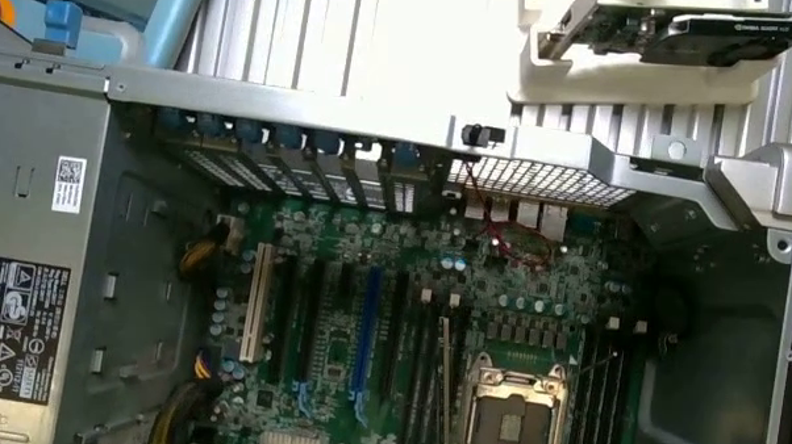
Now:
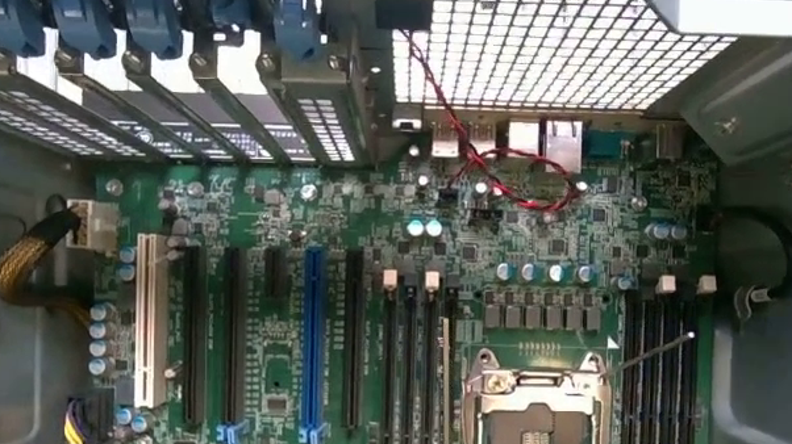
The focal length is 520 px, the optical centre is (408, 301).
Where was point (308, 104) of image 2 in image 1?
[399, 184]
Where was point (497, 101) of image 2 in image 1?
[513, 189]
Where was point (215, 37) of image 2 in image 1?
[356, 145]
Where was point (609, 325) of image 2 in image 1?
[572, 347]
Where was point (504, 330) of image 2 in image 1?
[499, 341]
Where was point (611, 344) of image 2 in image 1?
[572, 361]
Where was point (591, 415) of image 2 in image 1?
[552, 408]
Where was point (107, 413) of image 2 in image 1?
[216, 362]
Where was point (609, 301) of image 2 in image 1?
[574, 330]
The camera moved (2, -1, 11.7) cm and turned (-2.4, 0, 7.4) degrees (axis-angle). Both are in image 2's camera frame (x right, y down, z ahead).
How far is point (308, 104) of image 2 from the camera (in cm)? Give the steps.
In image 1: (399, 184)
Lens distortion: small
Corrected for the turn = (399, 184) rotated by (2.4, 0, -7.4) degrees = (382, 163)
Shift in x = 382 - 308 = 74 px
Pixels from centre = 382 - 408 = -26 px
Depth = (focal length × move right - pixels from centre × move ahead) / shift = (520 × 2 - (-26) × 11.7) / 74 = (1040 - (-304.2)) / 74 = 1344.2 / 74 = 18.2 cm
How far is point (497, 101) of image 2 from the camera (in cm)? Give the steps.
In image 1: (513, 189)
Lens distortion: small
Corrected for the turn = (513, 189) rotated by (2.4, 0, -7.4) degrees = (497, 153)
Shift in y = 153 - 101 = 52 px
Pixels from centre = 153 - 301 = -148 px
Depth = (focal length × move down - pixels from centre × move ahead) / shift = (520 × (-1) - (-148) × 11.7) / 52 = (-520 - (-1731.6)) / 52 = 1211.6 / 52 = 23.3 cm
